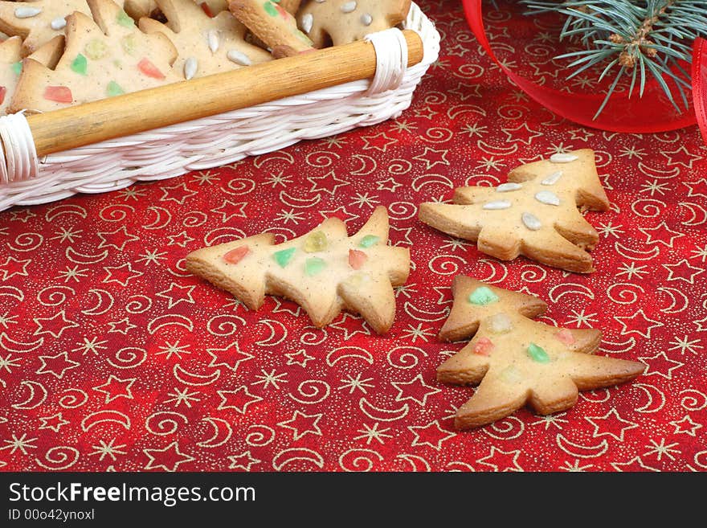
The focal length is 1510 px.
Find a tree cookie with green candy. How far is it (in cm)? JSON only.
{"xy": [313, 271], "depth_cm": 59.6}
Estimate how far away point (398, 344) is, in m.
0.58
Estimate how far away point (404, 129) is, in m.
0.71
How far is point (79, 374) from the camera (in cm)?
56.7
